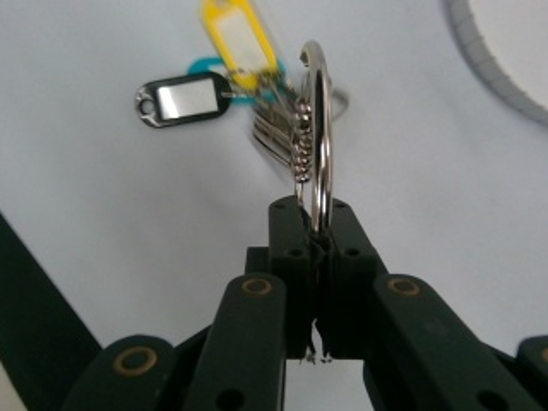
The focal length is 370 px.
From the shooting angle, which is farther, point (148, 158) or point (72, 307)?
point (72, 307)

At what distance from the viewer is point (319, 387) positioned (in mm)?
204

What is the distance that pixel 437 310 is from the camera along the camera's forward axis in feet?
0.214

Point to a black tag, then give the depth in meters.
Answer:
(177, 98), 0.171 meters

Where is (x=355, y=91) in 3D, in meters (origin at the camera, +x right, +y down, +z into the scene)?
(0.038, -0.054, 0.175)

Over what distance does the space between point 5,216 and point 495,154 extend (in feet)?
0.818

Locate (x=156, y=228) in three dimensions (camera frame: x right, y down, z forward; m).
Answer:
(-0.060, 0.012, 0.192)

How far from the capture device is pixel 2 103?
0.603 ft

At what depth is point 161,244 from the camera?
19.3 centimetres

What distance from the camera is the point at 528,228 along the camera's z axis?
183 millimetres

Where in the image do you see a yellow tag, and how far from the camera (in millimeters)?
(235, 40), 172 millimeters

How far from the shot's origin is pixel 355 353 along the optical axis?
0.270 ft

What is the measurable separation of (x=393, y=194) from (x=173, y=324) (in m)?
0.134

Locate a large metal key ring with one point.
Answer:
[315,129]

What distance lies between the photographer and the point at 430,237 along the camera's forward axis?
0.186m

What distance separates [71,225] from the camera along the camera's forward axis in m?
0.193

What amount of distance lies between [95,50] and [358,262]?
16.7cm

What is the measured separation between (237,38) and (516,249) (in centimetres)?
17.1

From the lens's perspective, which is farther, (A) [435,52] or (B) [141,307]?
(B) [141,307]
